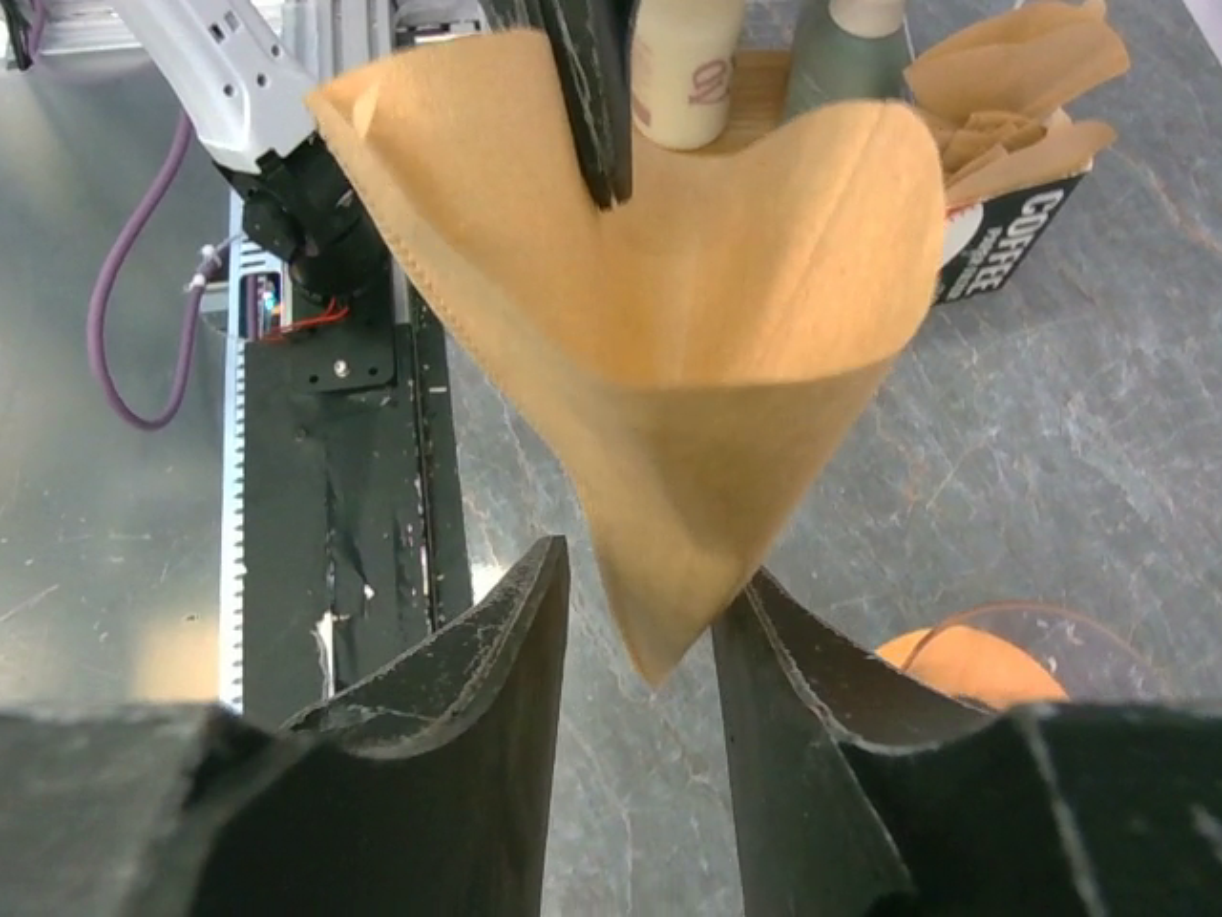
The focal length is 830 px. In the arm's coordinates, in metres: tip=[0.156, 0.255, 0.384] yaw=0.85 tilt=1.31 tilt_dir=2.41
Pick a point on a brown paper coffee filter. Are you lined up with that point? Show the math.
Brown paper coffee filter: at (684, 323)
Spot straight below the gripper: (612, 747)
Gap right in the picture ≈ 0.007 m
Gap up in the picture ≈ 0.034 m
Picture right, in the arm's axes = (cos(yaw), sin(yaw)) = (cos(0.85), sin(0.85)) = (0.660, 0.751)
Picture up, in the arm's axes = (-sin(yaw), cos(yaw)) = (-0.751, 0.660)
Move = gap right × picture right + gap up × picture up = 0.007 × (0.660, 0.751) + 0.034 × (-0.751, 0.660) = (-0.021, 0.028) m
Target = tip + move = (0.156, 0.255) + (-0.021, 0.028) = (0.135, 0.283) m
Distance to move = √((-0.021)² + 0.028²) = 0.035 m
Lined up (within 0.02 m)? 0.035 ≥ 0.02, so no
